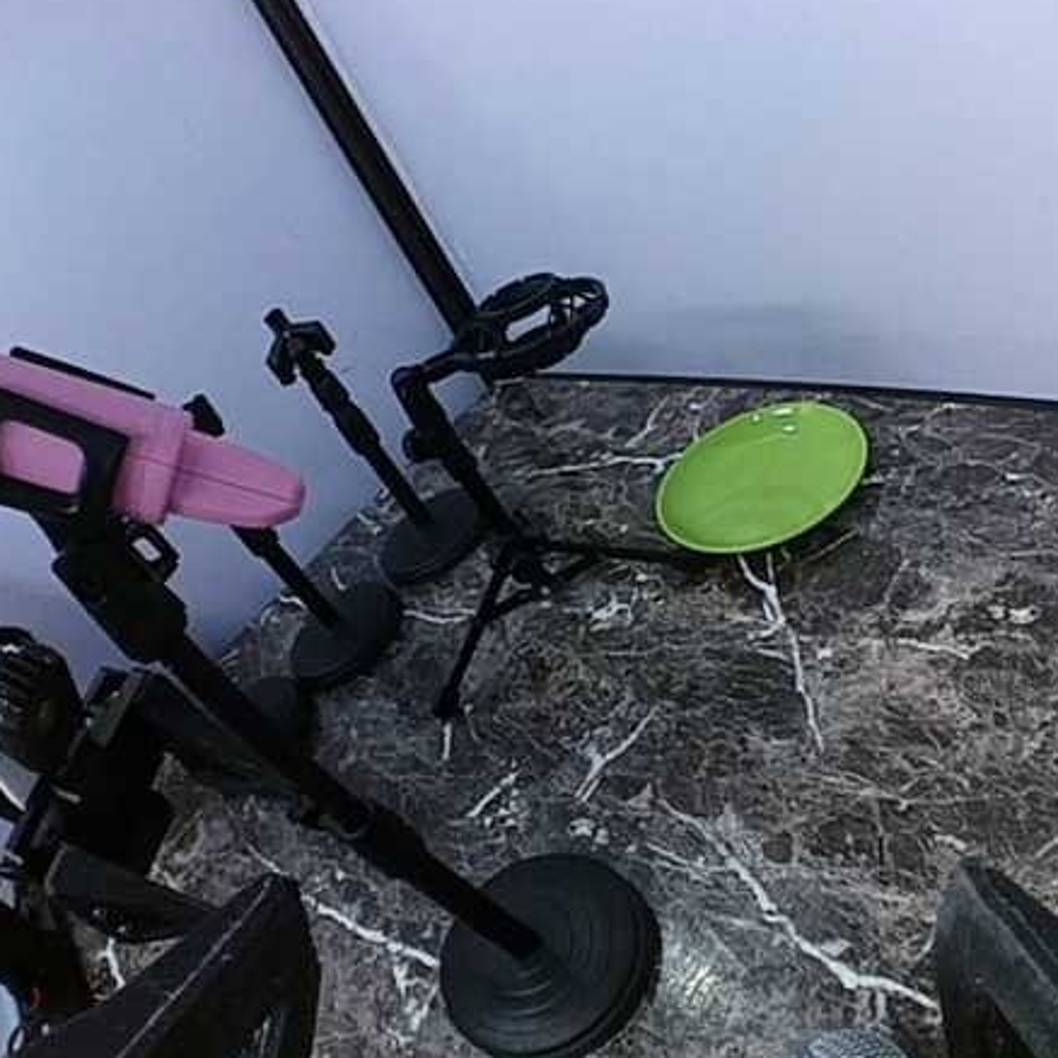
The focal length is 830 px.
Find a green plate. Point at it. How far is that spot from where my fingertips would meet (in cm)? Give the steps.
Where the fingertips would meet: at (628, 927), depth ≈ 9.4 cm
Green plate: at (774, 469), depth ≈ 57.1 cm
Ahead = object depth - fingertip depth = 57.1 - 9.4 = 47.7 cm
Right of the fingertips ≈ 10.3 cm
Down from the fingertips ≈ -7.8 cm
Distance = sqrt(ahead^2 + right^2 + down^2) = sqrt(47.7^2 + 10.3^2 + (-7.8)^2) = 49.4 cm
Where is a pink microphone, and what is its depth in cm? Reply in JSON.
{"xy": [177, 469], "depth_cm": 19.1}
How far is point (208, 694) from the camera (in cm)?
23.1
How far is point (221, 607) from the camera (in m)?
0.759
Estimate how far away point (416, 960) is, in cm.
38.9
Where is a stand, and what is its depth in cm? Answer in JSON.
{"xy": [440, 530], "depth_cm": 69.5}
